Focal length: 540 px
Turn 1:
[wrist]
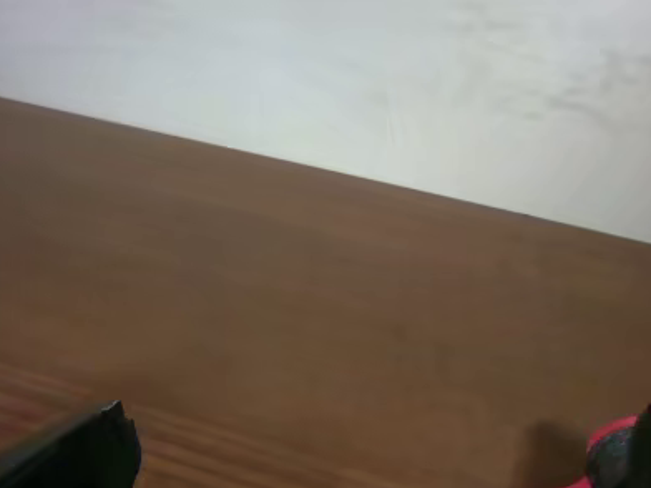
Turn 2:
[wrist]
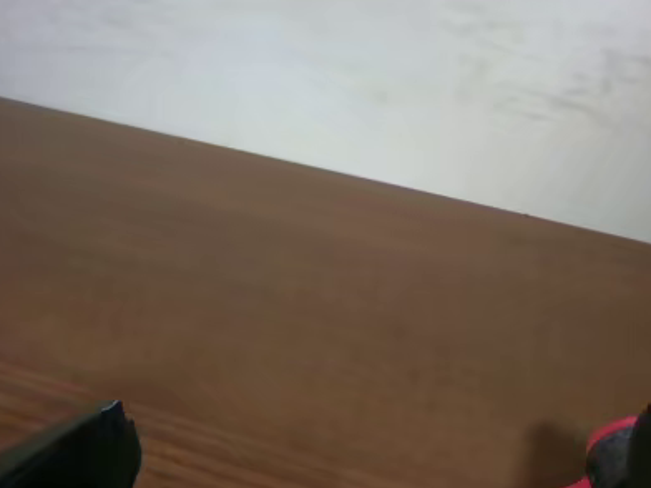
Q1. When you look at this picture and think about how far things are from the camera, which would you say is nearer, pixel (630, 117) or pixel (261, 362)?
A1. Pixel (261, 362)

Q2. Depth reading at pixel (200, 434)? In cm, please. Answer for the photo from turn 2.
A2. About 30.3 cm

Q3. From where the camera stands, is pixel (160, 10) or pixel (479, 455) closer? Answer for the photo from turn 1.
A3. Pixel (479, 455)

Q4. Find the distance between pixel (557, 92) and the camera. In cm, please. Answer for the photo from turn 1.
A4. About 53.4 cm

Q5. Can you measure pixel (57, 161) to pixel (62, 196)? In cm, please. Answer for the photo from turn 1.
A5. About 7.6 cm

